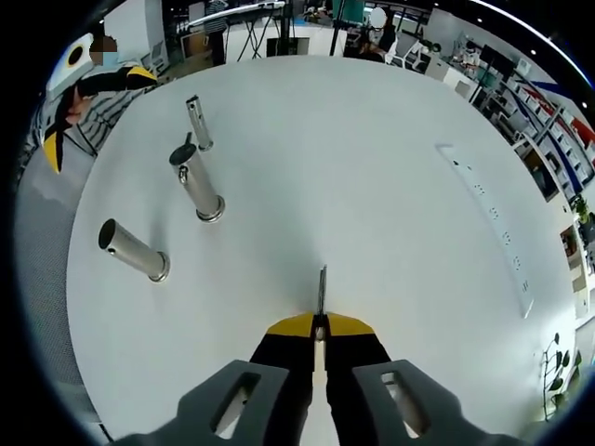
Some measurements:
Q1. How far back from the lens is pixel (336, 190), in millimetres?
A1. 174 mm.

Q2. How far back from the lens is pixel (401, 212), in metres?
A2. Close to 0.172 m.

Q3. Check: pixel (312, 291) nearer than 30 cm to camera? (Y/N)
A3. Y

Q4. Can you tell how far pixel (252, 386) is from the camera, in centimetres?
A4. I'd say 4.7 cm.

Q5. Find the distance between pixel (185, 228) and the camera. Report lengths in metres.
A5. Its depth is about 0.143 m.

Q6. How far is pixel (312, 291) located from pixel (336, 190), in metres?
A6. It's about 0.090 m.

